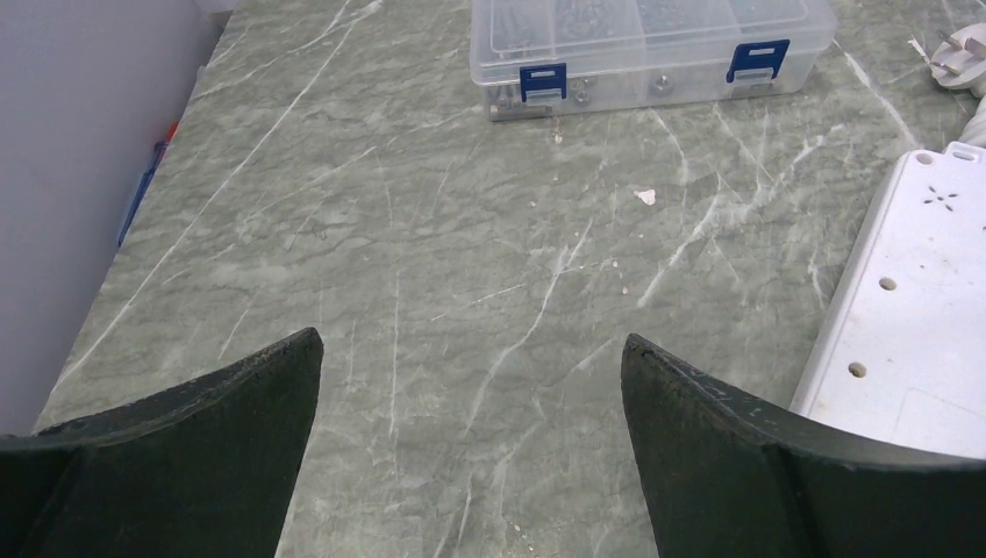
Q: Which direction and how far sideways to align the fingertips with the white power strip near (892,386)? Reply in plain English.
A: For the fingers to line up with the white power strip near (892,386), the hand should shift 5.9in right.
